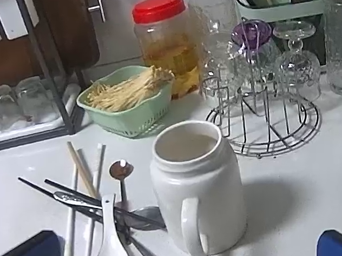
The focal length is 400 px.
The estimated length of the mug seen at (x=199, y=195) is 0.142 m.
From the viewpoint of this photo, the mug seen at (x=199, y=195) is 0.357 m away.
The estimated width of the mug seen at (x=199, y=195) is 0.084 m.
